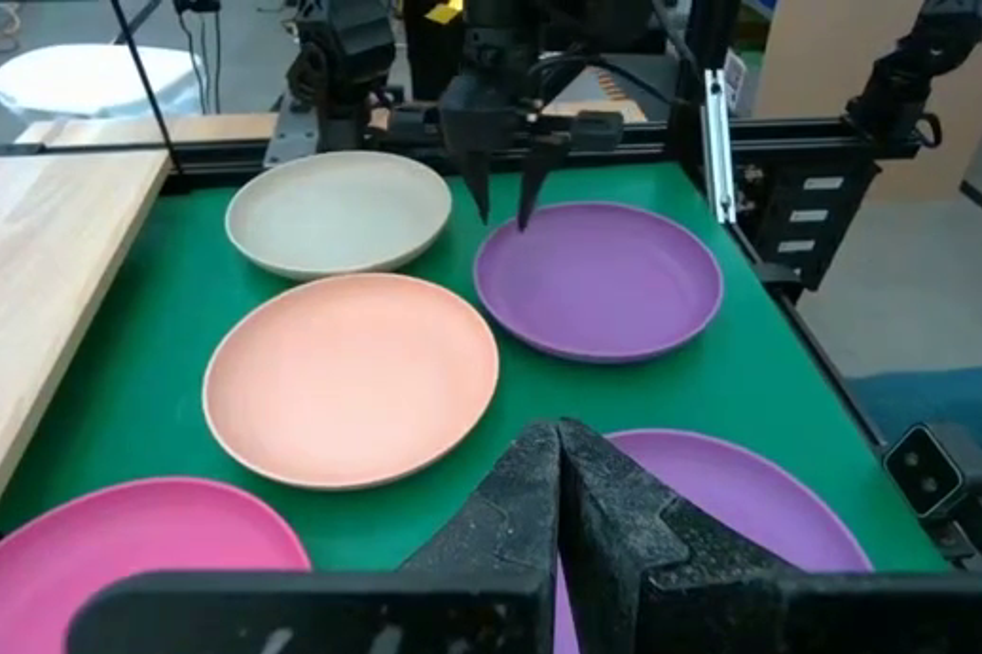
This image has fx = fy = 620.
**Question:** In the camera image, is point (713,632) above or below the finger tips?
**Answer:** Below.

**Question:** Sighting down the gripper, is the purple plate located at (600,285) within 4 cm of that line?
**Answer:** No.

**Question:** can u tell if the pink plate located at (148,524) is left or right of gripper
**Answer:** Left.

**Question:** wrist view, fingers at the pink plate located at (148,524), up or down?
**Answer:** Down.

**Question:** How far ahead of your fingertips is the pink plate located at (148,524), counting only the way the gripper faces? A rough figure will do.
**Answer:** About 20 cm.

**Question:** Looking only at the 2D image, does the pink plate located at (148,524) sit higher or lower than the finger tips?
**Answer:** Lower.

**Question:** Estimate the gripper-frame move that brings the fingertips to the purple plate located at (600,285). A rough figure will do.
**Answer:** 7 cm right, 7 cm down, 40 cm forward.

